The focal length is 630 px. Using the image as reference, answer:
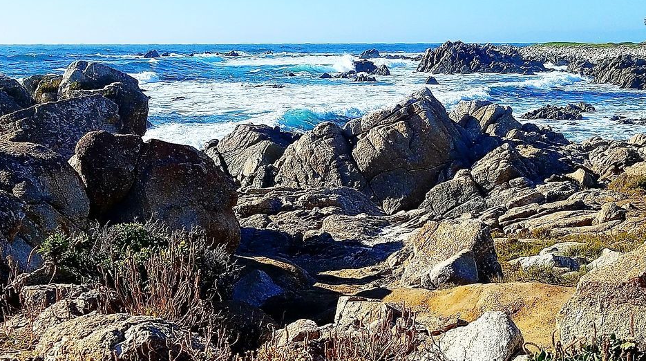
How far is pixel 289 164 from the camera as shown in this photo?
25.9 metres

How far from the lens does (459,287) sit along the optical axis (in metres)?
9.94

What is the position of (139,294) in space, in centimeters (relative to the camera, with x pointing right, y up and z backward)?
(-182, -113, -627)

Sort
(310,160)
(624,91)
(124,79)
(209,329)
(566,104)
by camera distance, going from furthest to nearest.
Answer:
(624,91) → (566,104) → (310,160) → (124,79) → (209,329)

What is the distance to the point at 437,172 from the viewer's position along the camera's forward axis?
25.5 meters

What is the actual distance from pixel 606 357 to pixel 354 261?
11.5 meters

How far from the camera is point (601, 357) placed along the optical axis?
4.45 metres

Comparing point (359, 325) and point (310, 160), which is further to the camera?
point (310, 160)

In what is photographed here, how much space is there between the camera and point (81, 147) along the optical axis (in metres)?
11.8

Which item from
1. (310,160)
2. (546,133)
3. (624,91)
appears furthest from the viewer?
(624,91)

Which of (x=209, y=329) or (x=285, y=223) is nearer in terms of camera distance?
(x=209, y=329)

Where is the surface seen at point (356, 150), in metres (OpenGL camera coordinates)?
(1.36, 1.22, -25.81)

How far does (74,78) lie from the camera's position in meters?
19.4

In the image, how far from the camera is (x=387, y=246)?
16.8 meters

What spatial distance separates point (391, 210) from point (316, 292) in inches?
512

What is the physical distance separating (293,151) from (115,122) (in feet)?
36.3

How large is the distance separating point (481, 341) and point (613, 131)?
4325 cm

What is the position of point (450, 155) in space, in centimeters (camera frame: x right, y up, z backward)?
(529, 104, -2599)

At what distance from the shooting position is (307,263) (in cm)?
1596

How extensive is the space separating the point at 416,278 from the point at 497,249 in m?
4.34

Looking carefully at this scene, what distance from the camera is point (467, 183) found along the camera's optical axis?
23896mm

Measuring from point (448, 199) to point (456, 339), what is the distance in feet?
59.7
